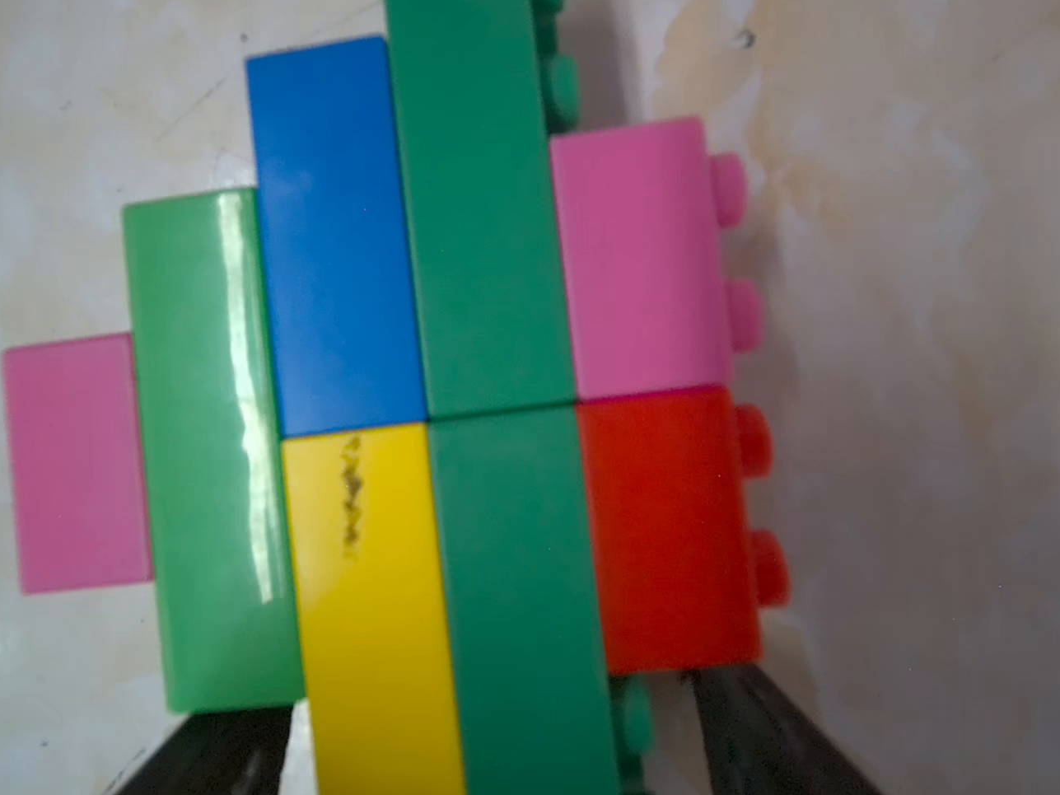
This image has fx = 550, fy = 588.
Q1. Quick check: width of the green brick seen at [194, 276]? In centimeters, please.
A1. Approximately 1.8 cm.

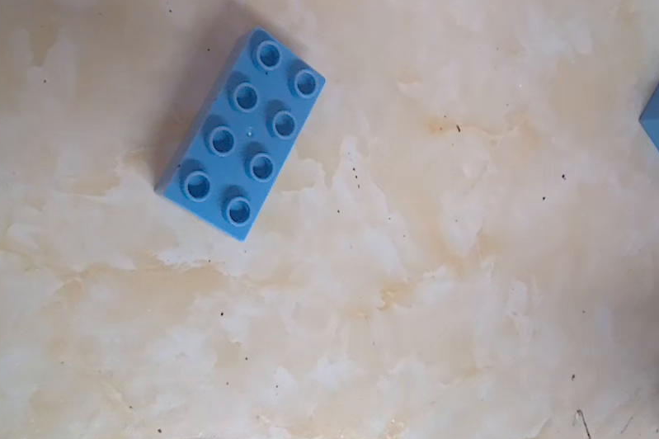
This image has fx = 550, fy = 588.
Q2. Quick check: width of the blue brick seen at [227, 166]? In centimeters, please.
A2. Approximately 3.3 cm.

